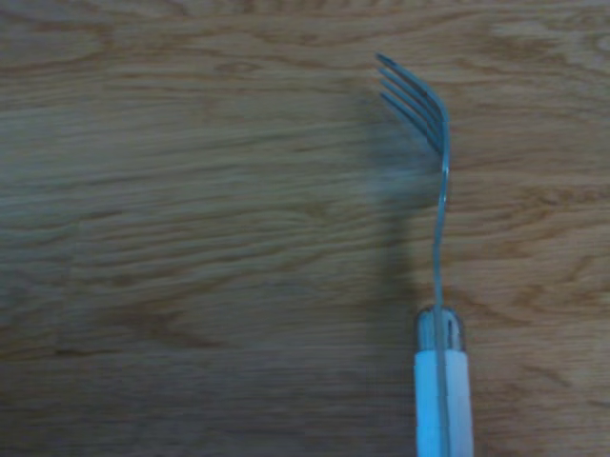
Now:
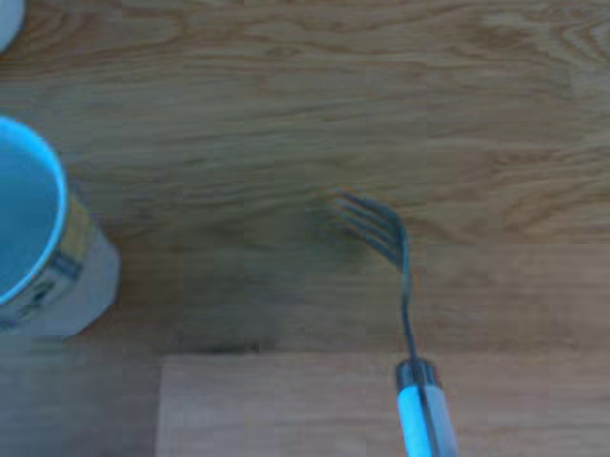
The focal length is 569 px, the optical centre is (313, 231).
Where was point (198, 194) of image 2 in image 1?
[107, 260]
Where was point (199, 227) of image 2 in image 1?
[104, 310]
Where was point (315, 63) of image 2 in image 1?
[284, 81]
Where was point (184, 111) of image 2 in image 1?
[95, 145]
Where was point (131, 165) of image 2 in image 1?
[8, 220]
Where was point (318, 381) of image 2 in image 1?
out of view
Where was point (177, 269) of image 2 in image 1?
[62, 381]
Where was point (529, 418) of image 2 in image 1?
out of view
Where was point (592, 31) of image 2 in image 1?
out of view
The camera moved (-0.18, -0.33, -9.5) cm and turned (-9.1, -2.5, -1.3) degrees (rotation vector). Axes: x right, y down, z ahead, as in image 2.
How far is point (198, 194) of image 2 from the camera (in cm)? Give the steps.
Match in image 1: (107, 260)
Lens distortion: small
Corrected for the turn = (107, 260) rotated by (9.1, 2.5, 1.3) degrees = (134, 165)
Shift in x = 134 - 198 = -64 px
Pixels from centre = 134 - 313 = -179 px
Depth = (focal length * move right - pixels from centre * move ahead) / shift = (569 * (-0.18) - (-179) * (-9.5)) / (-64) = (-102.42 - 1700.5) / (-64) = -1802.92 / (-64) = 28.2 cm
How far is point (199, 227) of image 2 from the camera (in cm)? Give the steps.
Match in image 1: (104, 310)
Lens distortion: small
Corrected for the turn = (104, 310) rotated by (9.1, 2.5, 1.3) degrees = (133, 214)
Shift in x = 133 - 199 = -66 px
Pixels from centre = 133 - 313 = -180 px
Depth = (focal length * move right - pixels from centre * move ahead) / shift = (569 * (-0.18) - (-180) * (-9.5)) / (-66) = (-102.42 - 1710) / (-66) = -1812.42 / (-66) = 27.5 cm
